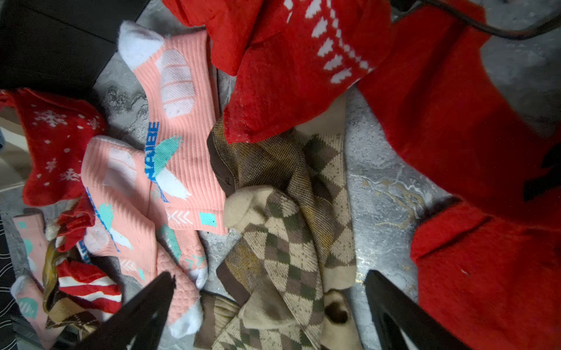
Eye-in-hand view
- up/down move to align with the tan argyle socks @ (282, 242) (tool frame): down by 37 millimeters
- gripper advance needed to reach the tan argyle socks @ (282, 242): 62 millimeters
